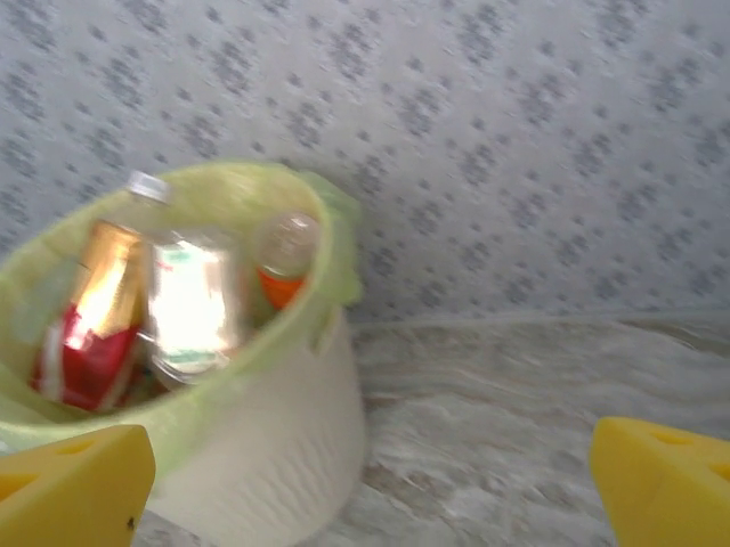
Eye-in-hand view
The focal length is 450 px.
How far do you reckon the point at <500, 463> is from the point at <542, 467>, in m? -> 0.042 m
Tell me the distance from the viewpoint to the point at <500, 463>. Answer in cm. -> 46.8 cm
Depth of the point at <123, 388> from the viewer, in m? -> 0.340 m
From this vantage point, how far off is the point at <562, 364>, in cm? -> 54.2 cm
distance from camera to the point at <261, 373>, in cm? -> 25.0 cm
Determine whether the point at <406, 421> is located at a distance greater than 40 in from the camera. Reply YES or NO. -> NO
